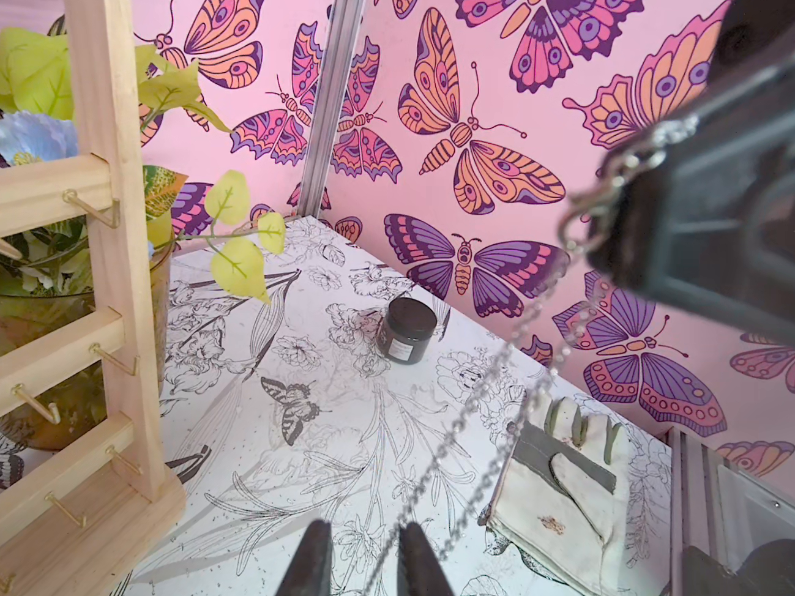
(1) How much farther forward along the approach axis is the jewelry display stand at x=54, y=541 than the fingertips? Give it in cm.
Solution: For the fingertips to be even with the jewelry display stand at x=54, y=541, the arm must advance 13.3 centimetres.
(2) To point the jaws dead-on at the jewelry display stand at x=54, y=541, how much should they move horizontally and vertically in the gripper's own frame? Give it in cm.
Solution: Aligning the claw with the jewelry display stand at x=54, y=541 in the tool frame takes 22.7 centimetres to the left and 18.6 centimetres down.
